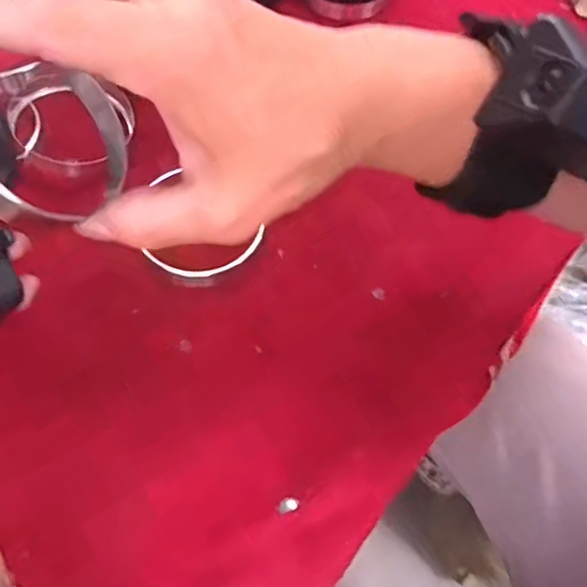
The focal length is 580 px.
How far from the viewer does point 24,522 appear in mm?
236

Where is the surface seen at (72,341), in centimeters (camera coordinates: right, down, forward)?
(-11.0, 2.3, 28.3)

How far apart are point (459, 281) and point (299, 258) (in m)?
0.09

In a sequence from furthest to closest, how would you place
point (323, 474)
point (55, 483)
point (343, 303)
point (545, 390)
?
point (545, 390), point (343, 303), point (323, 474), point (55, 483)

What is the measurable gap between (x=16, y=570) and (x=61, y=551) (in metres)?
0.02

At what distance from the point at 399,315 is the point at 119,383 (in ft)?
0.48

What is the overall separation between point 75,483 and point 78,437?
0.066ft

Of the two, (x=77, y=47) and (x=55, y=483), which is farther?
(x=55, y=483)

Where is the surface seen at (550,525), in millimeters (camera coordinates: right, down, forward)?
(165, 149, 412)

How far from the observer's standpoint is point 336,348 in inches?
11.84

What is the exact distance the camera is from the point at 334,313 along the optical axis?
0.31 meters

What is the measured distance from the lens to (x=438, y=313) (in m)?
0.32

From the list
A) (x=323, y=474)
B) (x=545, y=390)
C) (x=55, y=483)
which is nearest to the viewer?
(x=55, y=483)

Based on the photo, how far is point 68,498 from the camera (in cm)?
24.8

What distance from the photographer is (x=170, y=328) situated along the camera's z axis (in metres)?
0.29

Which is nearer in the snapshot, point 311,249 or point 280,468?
point 280,468

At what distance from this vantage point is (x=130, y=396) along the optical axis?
10.91 inches

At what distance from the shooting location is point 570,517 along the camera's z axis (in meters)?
0.41

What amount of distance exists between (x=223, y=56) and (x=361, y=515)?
204 millimetres

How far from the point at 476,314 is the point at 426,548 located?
71.1 cm

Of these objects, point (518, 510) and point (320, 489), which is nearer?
point (320, 489)

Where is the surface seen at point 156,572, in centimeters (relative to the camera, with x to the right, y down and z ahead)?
(-5.7, 11.4, 24.5)

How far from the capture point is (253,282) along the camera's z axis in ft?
1.00
